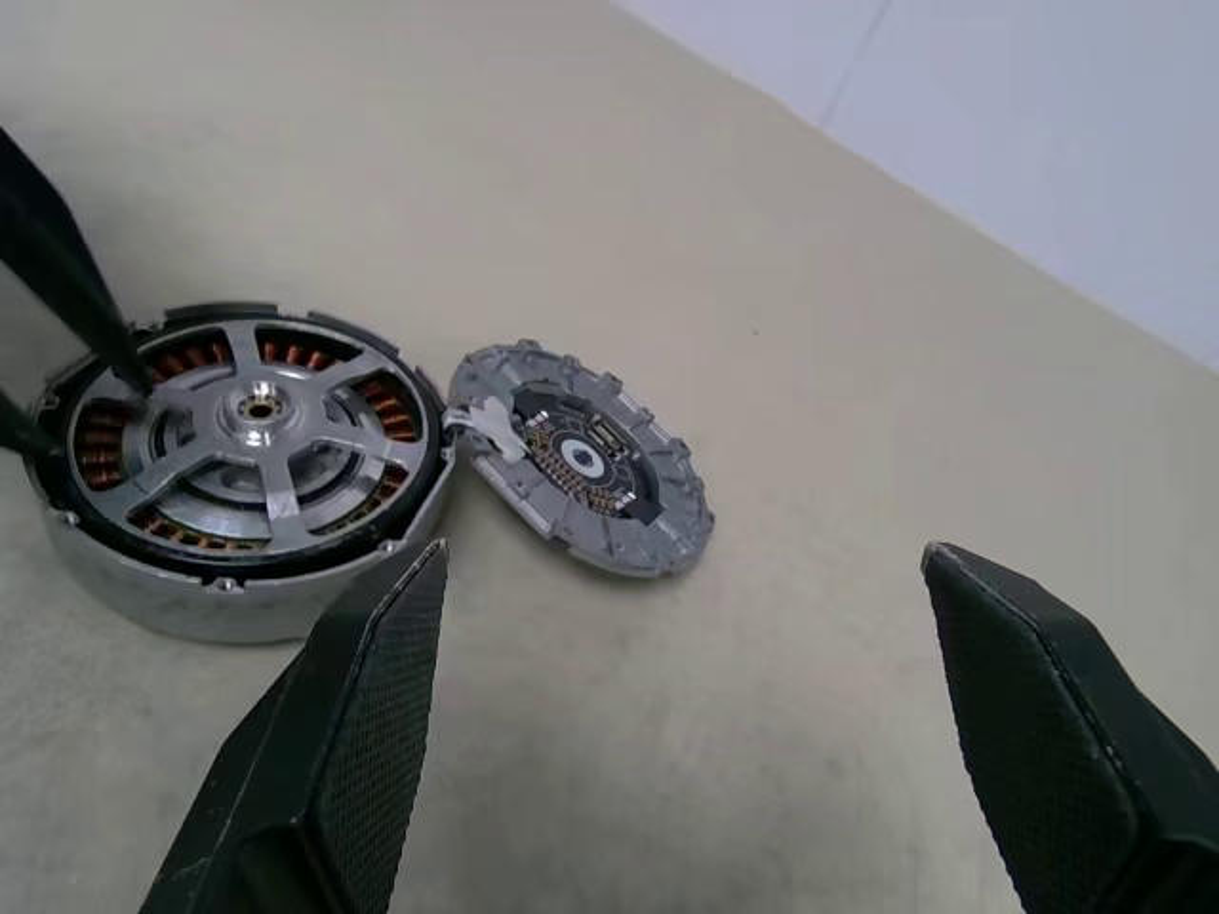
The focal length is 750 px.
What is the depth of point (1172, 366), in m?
0.486
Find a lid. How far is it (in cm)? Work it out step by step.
Position in the image: (581, 457)
Endpoints: (472, 354), (690, 564)
Apparent size = sqrt((690 - 472)^2 + (564 - 354)^2) = 303 px
Actual size: about 8.7 cm
Depth = focal length * actual size / apparent size = 750 * 8.7 / 303 = 21.5 cm
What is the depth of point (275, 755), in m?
0.064
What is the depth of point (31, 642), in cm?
14.6
